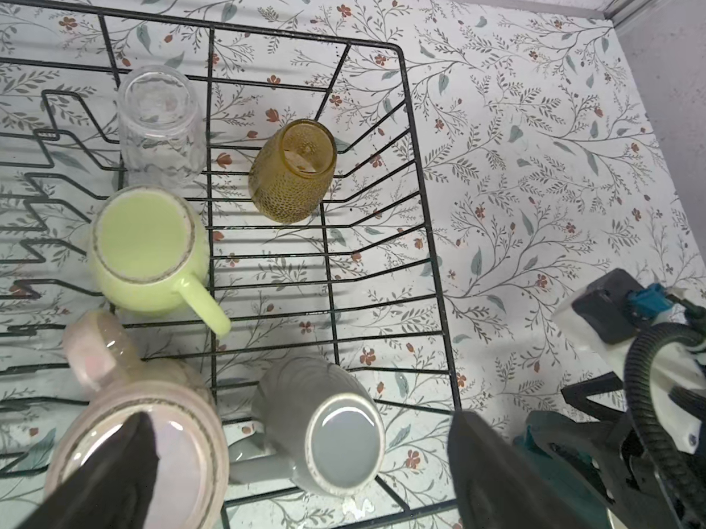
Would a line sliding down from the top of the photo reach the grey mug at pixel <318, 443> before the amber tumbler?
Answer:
no
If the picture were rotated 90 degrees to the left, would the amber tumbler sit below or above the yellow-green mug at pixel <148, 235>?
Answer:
above
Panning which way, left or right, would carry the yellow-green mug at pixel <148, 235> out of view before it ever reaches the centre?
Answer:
right
